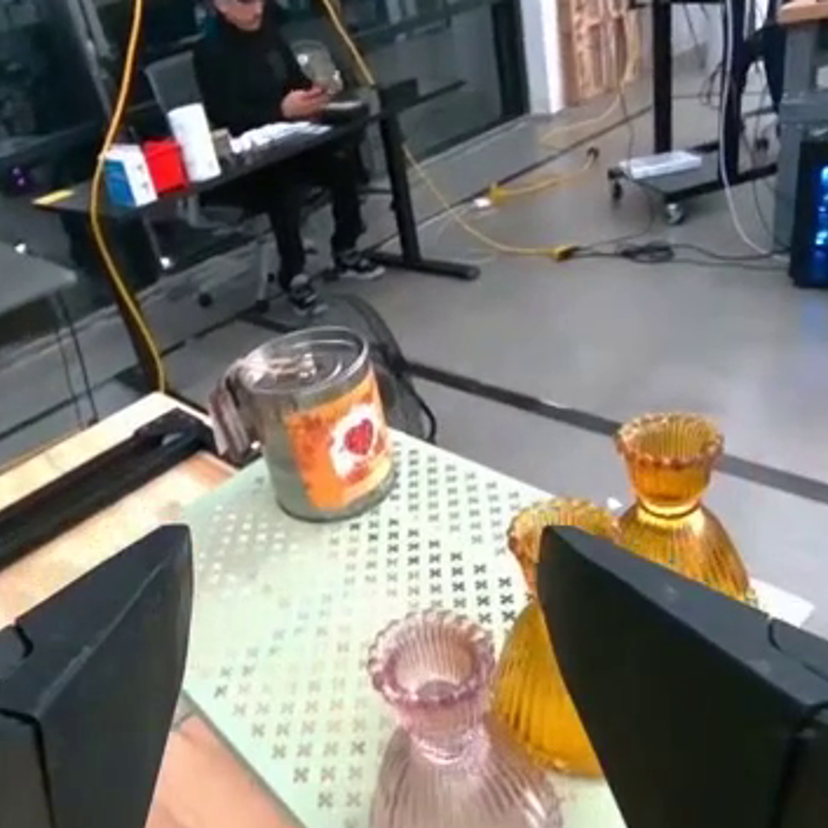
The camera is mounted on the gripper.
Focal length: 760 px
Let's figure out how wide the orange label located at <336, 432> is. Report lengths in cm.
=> 5.6 cm, roughly.
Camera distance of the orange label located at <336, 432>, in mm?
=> Somewhere near 418 mm.
